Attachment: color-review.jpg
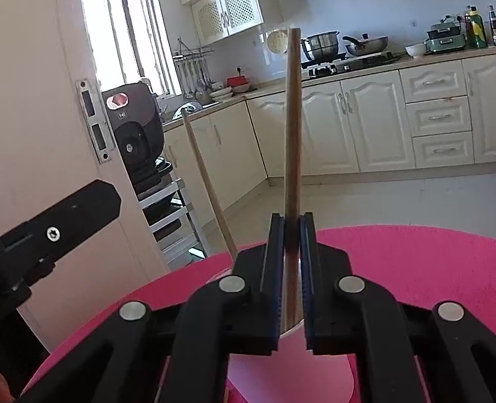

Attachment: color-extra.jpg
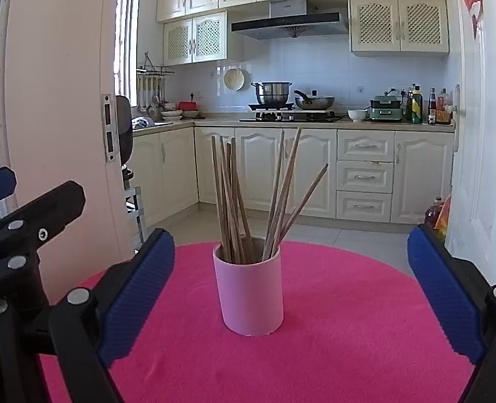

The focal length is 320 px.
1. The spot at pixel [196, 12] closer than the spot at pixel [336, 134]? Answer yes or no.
no
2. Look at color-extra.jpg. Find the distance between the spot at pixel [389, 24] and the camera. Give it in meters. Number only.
1.87
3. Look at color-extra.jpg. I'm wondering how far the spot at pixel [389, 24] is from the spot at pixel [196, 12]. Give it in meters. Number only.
1.67
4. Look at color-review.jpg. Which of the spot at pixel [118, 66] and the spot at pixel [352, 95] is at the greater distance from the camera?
spot at pixel [118, 66]
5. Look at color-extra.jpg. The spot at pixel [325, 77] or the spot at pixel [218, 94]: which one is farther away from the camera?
spot at pixel [218, 94]
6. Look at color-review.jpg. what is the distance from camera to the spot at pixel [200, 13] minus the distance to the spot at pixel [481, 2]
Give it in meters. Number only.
1.20
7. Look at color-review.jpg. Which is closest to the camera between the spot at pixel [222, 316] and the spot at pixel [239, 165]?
spot at pixel [222, 316]
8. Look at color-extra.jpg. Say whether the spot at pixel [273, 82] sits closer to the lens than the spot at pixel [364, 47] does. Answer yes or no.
no
